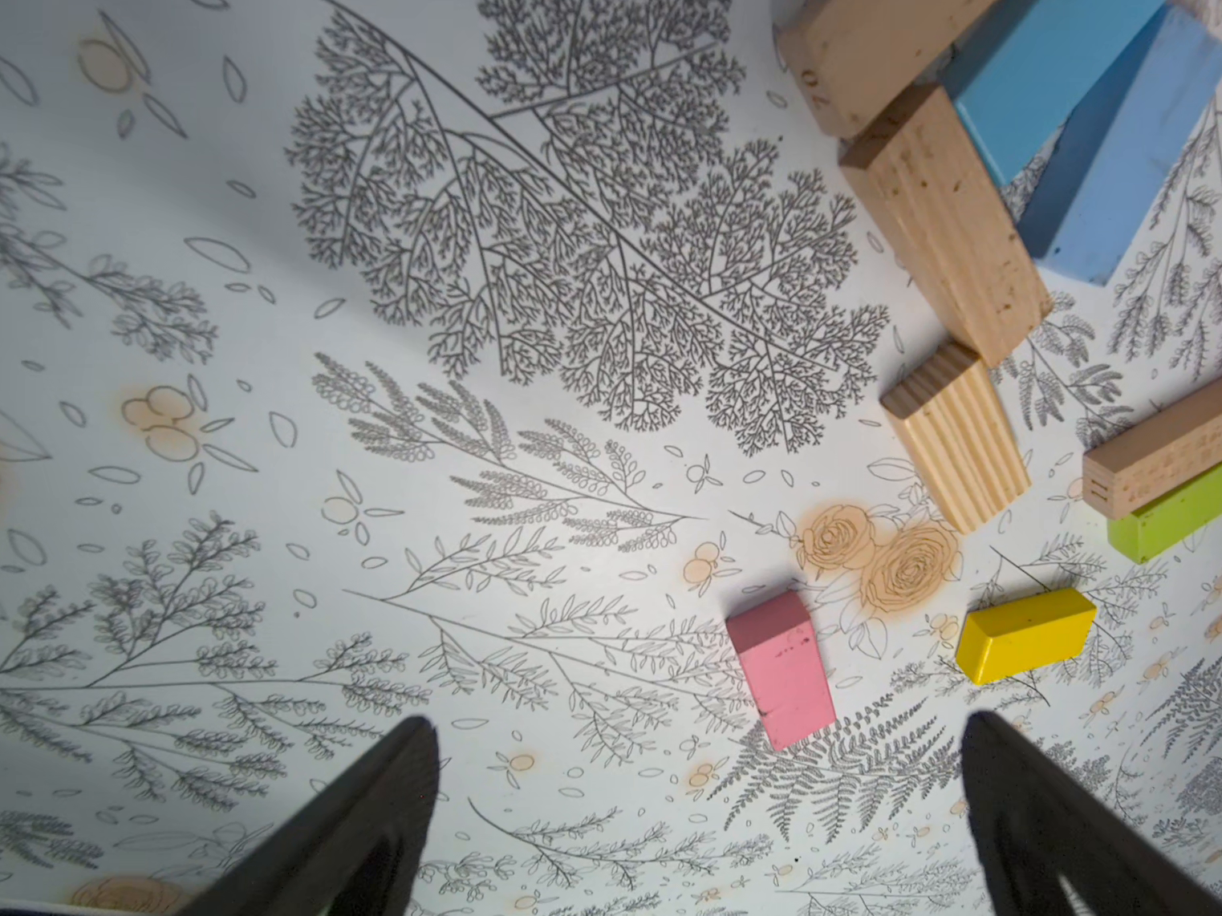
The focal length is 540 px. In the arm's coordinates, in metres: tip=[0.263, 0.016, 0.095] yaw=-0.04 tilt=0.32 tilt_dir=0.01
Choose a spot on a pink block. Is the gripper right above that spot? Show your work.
Pink block: at (781, 671)
Going straight down, the gripper lands at: (610, 493)
Error right in the image ≈ 0.055 m
Error up in the image ≈ -0.072 m
Image right, in the arm's axes = (cos(yaw), sin(yaw)) = (cos(-0.04), sin(-0.04)) = (0.999, -0.040)
Image up, in the arm's axes = (-sin(yaw), cos(yaw)) = (0.040, 0.999)
Move = error right · image right + error up · image up = 0.055 · (0.999, -0.040) + (-0.072) · (0.040, 0.999) = (0.052, -0.074) m
New position = tip + move = (0.263, 0.016) + (0.052, -0.074) = (0.315, -0.058) m
Length of the move = √(0.052² + (-0.074)²) = 0.090 m
Lined up (within 0.02 m)? 0.090 ≥ 0.02, so no
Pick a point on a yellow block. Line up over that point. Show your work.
Yellow block: at (1024, 631)
Going straight down, the gripper lands at: (610, 493)
Error right in the image ≈ 0.168 m
Error up in the image ≈ -0.084 m
Image right, in the arm's axes = (cos(yaw), sin(yaw)) = (cos(-0.04), sin(-0.04)) = (0.999, -0.040)
Image up, in the arm's axes = (-sin(yaw), cos(yaw)) = (0.040, 0.999)
Move = error right · image right + error up · image up = 0.168 · (0.999, -0.040) + (-0.084) · (0.040, 0.999) = (0.164, -0.091) m
New position = tip + move = (0.263, 0.016) + (0.164, -0.091) = (0.427, -0.075) m
Length of the move = √(0.164² + (-0.091)²) = 0.188 m
Lined up to begin with (within 0.02 m)? 0.188 ≥ 0.02, so no
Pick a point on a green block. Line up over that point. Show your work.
Green block: at (1181, 508)
Going straight down, the gripper lands at: (610, 493)
Error right in the image ≈ 0.229 m
Error up in the image ≈ -0.036 m
Image right, in the arm's axes = (cos(yaw), sin(yaw)) = (cos(-0.04), sin(-0.04)) = (0.999, -0.040)
Image up, in the arm's axes = (-sin(yaw), cos(yaw)) = (0.040, 0.999)
Move = error right · image right + error up · image up = 0.229 · (0.999, -0.040) + (-0.036) · (0.040, 0.999) = (0.227, -0.045) m
New position = tip + move = (0.263, 0.016) + (0.227, -0.045) = (0.490, -0.029) m
Length of the move = √(0.227² + (-0.045)²) = 0.231 m
Lined up to begin with (within 0.02 m)? 0.231 ≥ 0.02, so no
